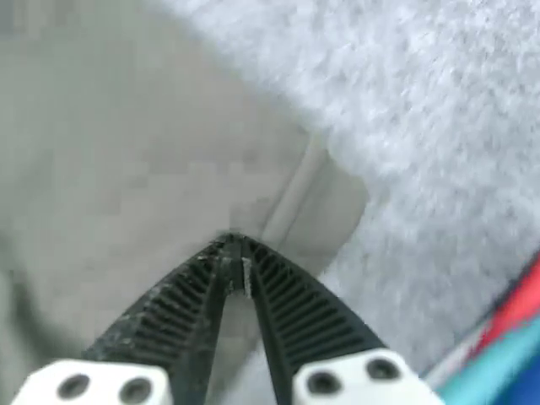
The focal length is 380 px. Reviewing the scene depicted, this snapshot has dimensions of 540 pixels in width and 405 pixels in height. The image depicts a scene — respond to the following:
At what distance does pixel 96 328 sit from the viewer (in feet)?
0.504

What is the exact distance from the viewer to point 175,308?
9.7cm

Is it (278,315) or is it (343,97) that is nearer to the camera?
(278,315)

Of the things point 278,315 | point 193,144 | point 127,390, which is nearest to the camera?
point 127,390

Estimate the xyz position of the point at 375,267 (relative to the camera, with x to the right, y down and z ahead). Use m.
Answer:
(0.047, 0.030, 0.163)

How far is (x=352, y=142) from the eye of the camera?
149 mm

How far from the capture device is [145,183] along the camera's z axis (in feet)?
0.467

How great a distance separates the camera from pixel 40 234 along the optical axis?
14.4 cm

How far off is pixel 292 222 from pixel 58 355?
0.109 metres

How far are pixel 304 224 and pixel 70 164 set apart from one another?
0.090 metres

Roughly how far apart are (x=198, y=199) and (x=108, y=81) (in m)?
0.052

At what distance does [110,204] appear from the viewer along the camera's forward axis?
0.143m

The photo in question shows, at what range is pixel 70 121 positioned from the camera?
0.137m

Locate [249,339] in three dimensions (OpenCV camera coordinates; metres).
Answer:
(-0.006, 0.059, 0.158)

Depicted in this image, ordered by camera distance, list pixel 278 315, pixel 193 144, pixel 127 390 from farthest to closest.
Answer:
pixel 193 144 > pixel 278 315 > pixel 127 390

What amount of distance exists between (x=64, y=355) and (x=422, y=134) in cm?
16.8

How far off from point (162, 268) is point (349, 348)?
8.7cm

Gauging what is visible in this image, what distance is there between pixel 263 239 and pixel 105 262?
6.1 centimetres

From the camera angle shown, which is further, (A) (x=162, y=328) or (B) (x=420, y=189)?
(B) (x=420, y=189)

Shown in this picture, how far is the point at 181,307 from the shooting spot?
0.097 meters

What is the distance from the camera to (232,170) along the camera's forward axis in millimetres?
147

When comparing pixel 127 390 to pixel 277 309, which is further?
pixel 277 309

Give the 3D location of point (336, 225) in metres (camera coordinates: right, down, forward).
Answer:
(0.029, 0.012, 0.156)
